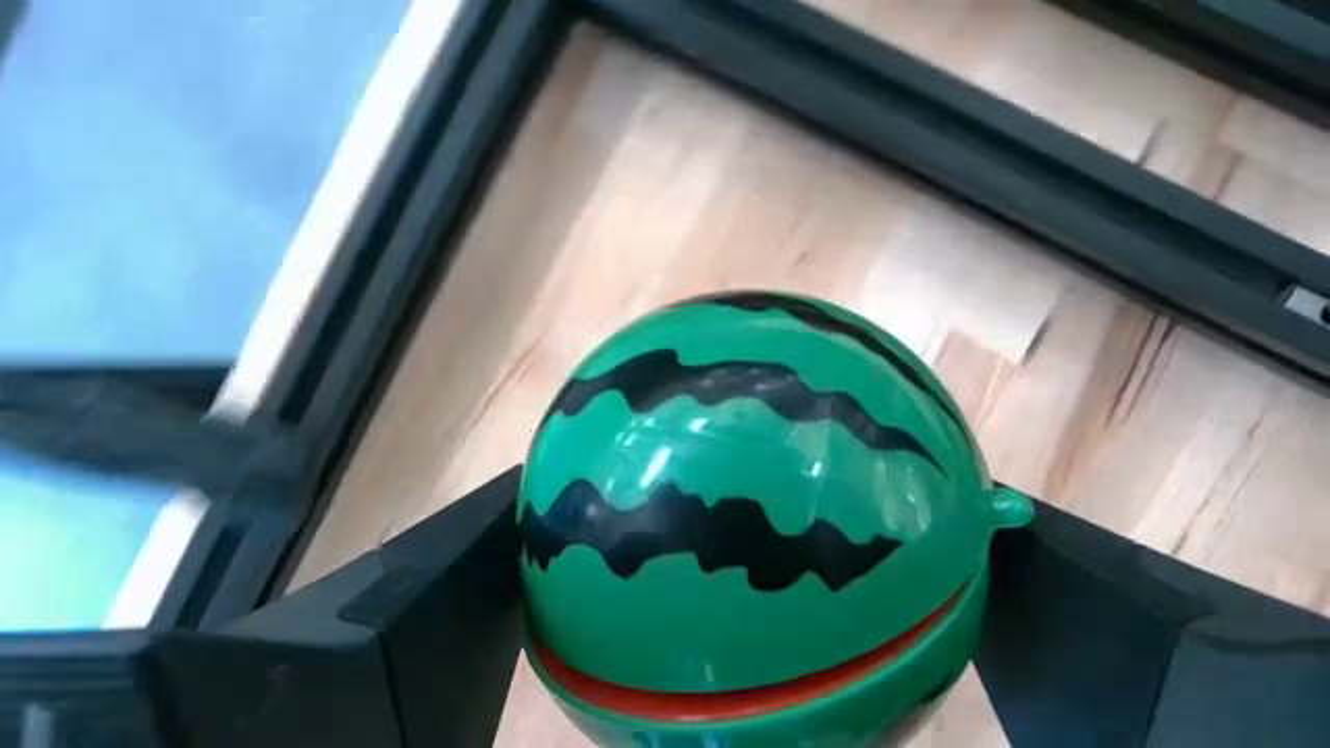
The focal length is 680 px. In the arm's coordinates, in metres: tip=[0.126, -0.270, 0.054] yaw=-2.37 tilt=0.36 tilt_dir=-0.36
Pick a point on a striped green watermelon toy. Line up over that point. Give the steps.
Striped green watermelon toy: pixel (751, 499)
Spot straight below the gripper: (736, 490)
Gap right in the picture ≈ 0.005 m
Gap up in the picture ≈ 0.008 m
Picture right, in the arm's axes = (cos(yaw), sin(yaw)) = (cos(-2.37), sin(-2.37)) = (-0.717, -0.697)
Picture up, in the arm's axes = (-sin(yaw), cos(yaw)) = (0.697, -0.717)
Move = gap right · picture right + gap up · picture up = 0.005 · (-0.717, -0.697) + 0.008 · (0.697, -0.717) = (0.002, -0.009) m
Goal = tip + move = (0.126, -0.270) + (0.002, -0.009) = (0.128, -0.279) m
Length of the move = √(0.002² + (-0.009)²) = 0.009 m
Already lined up (within 0.02 m)? 0.009 < 0.02, so yes
